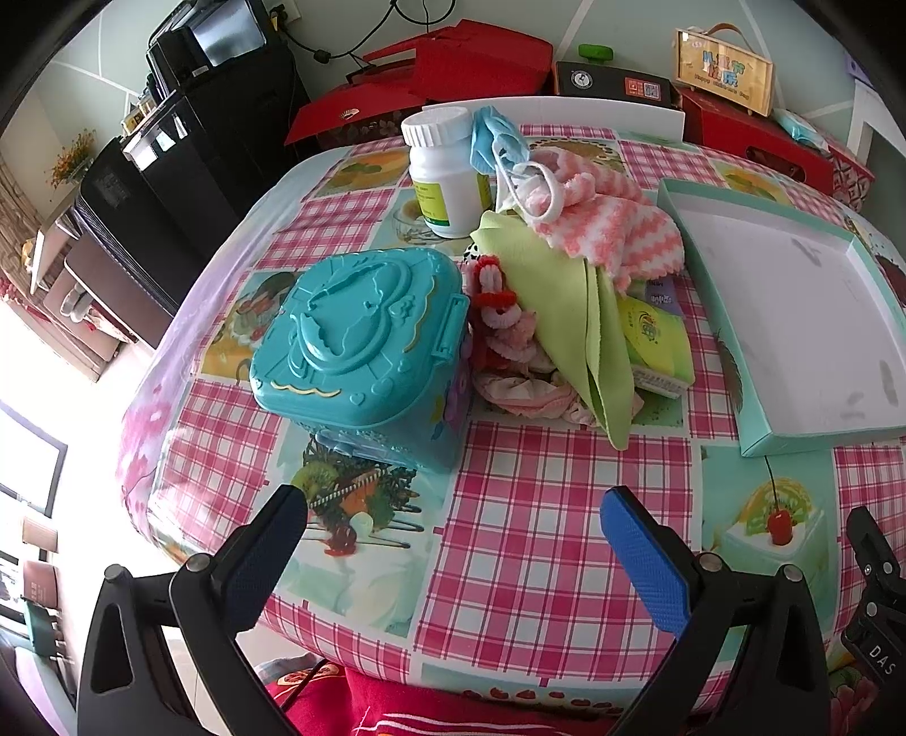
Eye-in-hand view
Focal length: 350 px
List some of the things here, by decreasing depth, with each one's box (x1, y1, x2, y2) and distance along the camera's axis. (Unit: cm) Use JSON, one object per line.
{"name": "white plastic bottle", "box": [401, 106, 493, 238], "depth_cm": 22.4}
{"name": "blue face mask", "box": [471, 106, 529, 174], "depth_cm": 15.9}
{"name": "pink striped towel", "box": [518, 147, 683, 293], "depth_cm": 14.9}
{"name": "yellow green tissue pack", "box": [617, 296, 695, 399], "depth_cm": 14.3}
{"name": "green cloth", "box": [472, 212, 634, 450], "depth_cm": 14.2}
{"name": "teal plastic box", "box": [250, 247, 471, 472], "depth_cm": 10.7}

